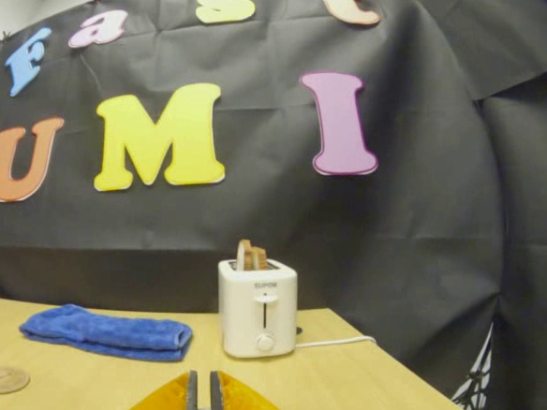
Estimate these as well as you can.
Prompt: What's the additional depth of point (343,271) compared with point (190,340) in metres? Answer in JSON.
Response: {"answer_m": 0.198}

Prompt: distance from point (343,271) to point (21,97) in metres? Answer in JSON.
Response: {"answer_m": 1.288}

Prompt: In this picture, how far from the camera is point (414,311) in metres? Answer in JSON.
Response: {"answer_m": 0.677}

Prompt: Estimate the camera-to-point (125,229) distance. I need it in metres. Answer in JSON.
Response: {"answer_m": 0.680}

